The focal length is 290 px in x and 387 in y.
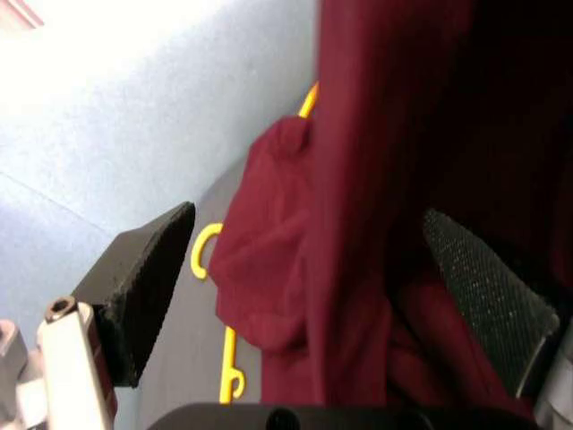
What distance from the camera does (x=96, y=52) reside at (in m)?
0.35

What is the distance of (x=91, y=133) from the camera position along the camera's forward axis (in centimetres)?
39.6

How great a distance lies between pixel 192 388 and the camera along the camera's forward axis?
1.169 feet

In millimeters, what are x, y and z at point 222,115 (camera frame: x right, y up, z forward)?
(-93, 116, 436)

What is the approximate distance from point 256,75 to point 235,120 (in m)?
0.06

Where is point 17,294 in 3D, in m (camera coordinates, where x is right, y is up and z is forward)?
(-0.342, -0.072, 0.371)

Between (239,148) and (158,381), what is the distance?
0.28 m

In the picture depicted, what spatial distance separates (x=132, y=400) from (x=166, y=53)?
0.37m

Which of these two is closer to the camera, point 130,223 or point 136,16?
point 136,16

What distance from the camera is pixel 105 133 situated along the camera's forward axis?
0.40 metres

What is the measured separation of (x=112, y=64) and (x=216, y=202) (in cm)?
19.5

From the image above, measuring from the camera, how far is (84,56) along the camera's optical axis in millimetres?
350

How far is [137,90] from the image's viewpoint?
1.261ft

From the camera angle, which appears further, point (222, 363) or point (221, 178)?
point (221, 178)

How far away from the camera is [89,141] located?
40.1 cm

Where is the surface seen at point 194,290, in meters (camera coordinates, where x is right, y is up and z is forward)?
(-0.127, -0.077, 0.414)

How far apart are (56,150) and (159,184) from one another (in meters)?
0.14

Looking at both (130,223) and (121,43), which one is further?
(130,223)

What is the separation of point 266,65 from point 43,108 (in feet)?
0.95

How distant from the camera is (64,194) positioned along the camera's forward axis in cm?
43.2

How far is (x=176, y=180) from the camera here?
1.554 ft
